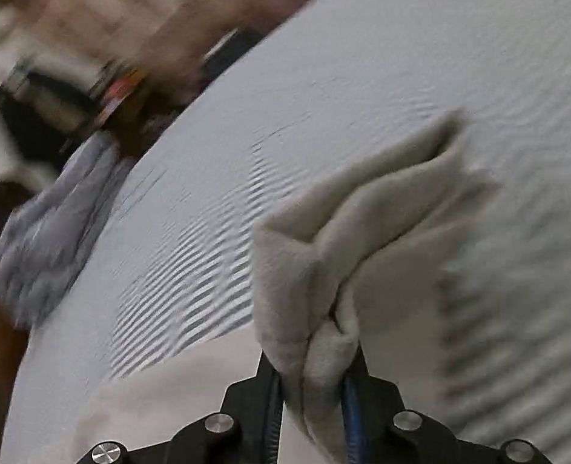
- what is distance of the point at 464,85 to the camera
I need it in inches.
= 12.4
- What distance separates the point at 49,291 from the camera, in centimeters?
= 110.5
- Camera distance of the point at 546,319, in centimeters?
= 15.4
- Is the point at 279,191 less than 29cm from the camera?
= No.
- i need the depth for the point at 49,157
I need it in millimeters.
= 2129
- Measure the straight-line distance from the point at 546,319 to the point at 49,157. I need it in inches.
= 105.8
